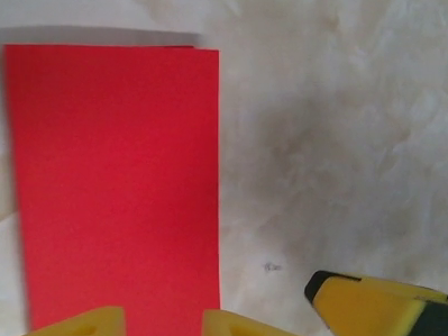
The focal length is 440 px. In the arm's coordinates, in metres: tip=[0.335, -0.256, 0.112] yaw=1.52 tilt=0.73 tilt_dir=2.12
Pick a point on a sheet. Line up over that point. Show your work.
Sheet: at (113, 187)
Going straight down, the gripper lands at: (14, 241)
Gap right in the image ~ 0.043 m
Gap up in the image ~ 0.019 m
Image right, in the arm's axes = (cos(yaw), sin(yaw)) = (cos(1.52), sin(1.52)) = (0.051, 0.999)
Image up, in the arm's axes = (-sin(yaw), cos(yaw)) = (-0.999, 0.051)
Move = gap right * image right + gap up * image up = 0.043 * (0.051, 0.999) + 0.019 * (-0.999, 0.051) = (-0.017, 0.044) m
New position = tip + move = (0.335, -0.256) + (-0.017, 0.044) = (0.318, -0.212) m
Distance to move = sqrt((-0.017)**2 + 0.044**2) = 0.047 m
Lined up already (within 0.02 m)? 0.047 >= 0.02, so no
